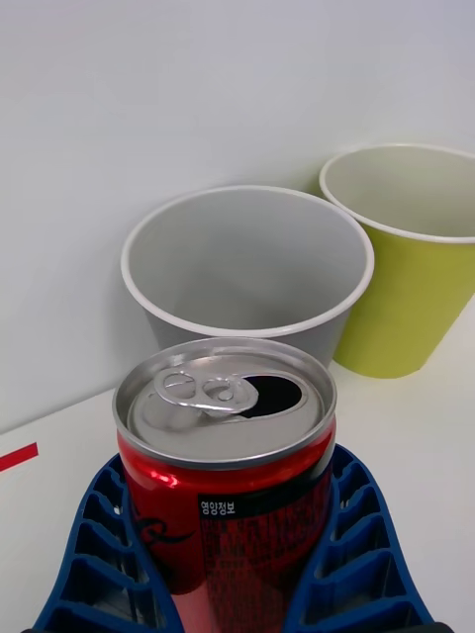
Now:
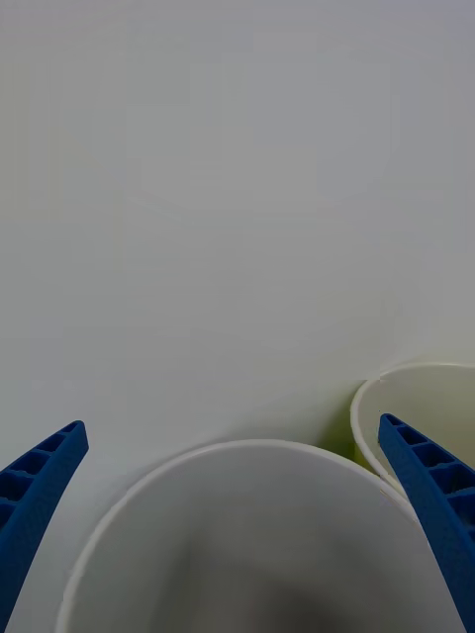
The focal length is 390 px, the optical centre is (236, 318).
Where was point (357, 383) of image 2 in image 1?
[330, 155]
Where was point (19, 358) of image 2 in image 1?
[71, 88]
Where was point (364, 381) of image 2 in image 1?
[336, 154]
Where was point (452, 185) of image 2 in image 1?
out of view
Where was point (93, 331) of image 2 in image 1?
[121, 72]
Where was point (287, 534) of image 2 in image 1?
[266, 261]
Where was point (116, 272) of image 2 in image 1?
[135, 19]
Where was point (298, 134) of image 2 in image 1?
out of view
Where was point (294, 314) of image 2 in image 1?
[277, 78]
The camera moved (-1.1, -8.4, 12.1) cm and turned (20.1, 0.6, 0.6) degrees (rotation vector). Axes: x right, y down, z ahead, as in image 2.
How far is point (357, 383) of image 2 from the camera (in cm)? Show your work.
Same point in image 1: (330, 155)
Lens distortion: small
Corrected for the turn = (330, 155) rotated by (-20.1, -0.6, -0.6) degrees = (318, 300)
Parallax in y = 300 - 383 = -83 px
Pixels from centre = 300 - 318 = -18 px
Depth = (focal length * move down - pixels from centre * move ahead) / parallax = (390 * (-8.4) - (-18) * 12.1) / (-83) = (-3276 - (-217.8)) / (-83) = -3058.2 / (-83) = 36.8 cm
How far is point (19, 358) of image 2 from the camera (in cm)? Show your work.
Same point in image 1: (71, 88)
Lens distortion: small
Corrected for the turn = (71, 88) rotated by (-20.1, -0.6, -0.6) degrees = (86, 247)
Parallax in y = 247 - 358 = -111 px
Pixels from centre = 247 - 318 = -71 px
Depth = (focal length * move down - pixels from centre * move ahead) / parallax = (390 * (-8.4) - (-71) * 12.1) / (-111) = (-3276 - (-859.1)) / (-111) = -2416.9 / (-111) = 21.8 cm
